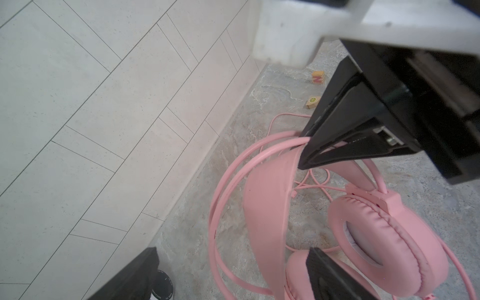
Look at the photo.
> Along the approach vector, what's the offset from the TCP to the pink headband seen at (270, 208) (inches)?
1.7 inches
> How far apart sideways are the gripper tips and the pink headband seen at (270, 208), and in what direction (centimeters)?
Right 3.3 centimeters
